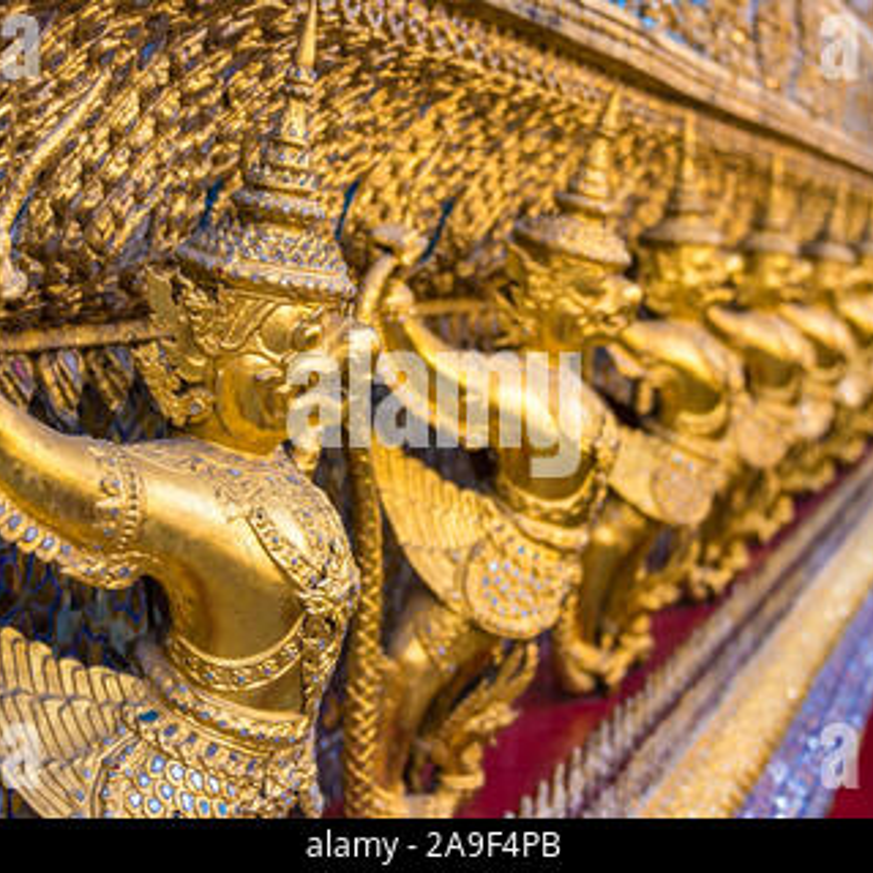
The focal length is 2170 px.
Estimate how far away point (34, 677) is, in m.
2.28
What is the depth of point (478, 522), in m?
3.15
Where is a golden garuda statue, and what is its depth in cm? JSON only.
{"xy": [506, 522], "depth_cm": 315.3}
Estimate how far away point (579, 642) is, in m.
4.00
